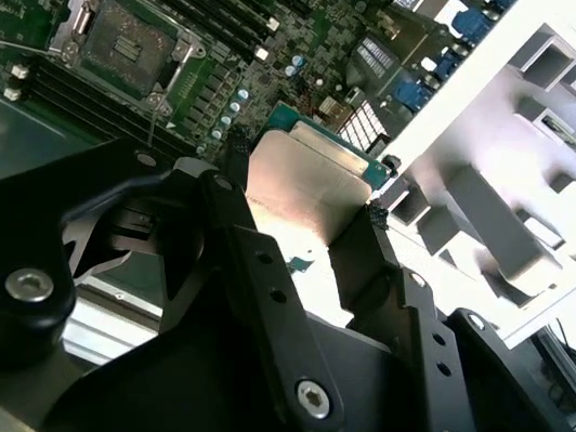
* **the cpu at (314, 183) distance from viewpoint:** 14.7 centimeters
* **the spot at pixel (11, 117) observed depth:** 32.9 centimeters
* **dist the cpu at (314, 183) to the spot at pixel (492, 279):** 38.9 centimeters
* **camera proximity the spot at pixel (198, 22) vs the spot at pixel (403, 187):** The spot at pixel (198, 22)
* **the spot at pixel (492, 279) camera distance:** 46.6 centimeters
* **the spot at pixel (11, 117) to the spot at pixel (153, 33) dist:** 13.3 centimeters
